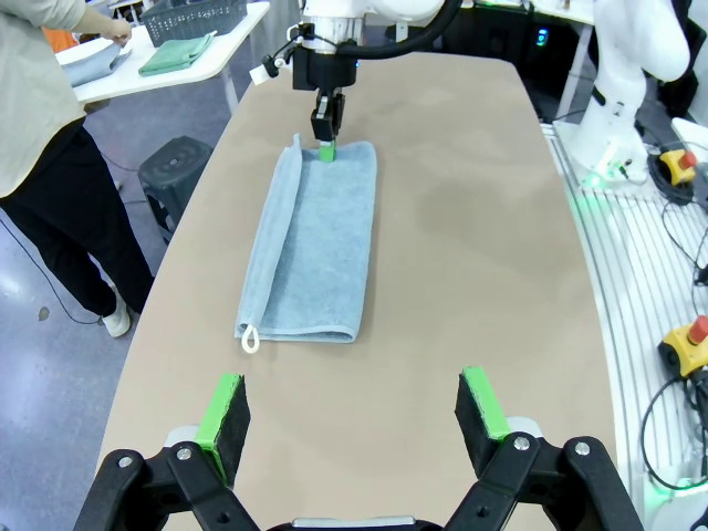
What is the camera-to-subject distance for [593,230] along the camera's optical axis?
0.699 m

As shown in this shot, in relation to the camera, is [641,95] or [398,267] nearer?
[398,267]

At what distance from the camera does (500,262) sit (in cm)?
50.3

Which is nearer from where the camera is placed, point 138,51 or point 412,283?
point 412,283

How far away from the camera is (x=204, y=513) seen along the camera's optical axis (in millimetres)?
72

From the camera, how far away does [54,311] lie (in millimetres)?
1543

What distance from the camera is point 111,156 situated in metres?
2.165

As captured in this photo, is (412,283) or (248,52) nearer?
(412,283)

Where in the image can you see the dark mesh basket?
[194,17]

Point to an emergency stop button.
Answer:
(690, 337)

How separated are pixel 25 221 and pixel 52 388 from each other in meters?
0.846

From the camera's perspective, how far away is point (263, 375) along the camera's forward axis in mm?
435

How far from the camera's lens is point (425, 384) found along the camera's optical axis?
1.380 ft

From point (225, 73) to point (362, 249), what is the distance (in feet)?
3.227

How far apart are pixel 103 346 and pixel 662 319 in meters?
1.842

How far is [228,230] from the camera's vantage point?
22.05 inches

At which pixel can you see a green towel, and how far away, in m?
(176, 53), 0.882 m

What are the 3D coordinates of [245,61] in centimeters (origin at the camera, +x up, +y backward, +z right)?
(161.7, -269.1, -82.0)

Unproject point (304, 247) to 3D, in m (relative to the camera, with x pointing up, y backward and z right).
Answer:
(0.035, -0.527, -0.063)

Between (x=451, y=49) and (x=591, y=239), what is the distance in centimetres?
194.9
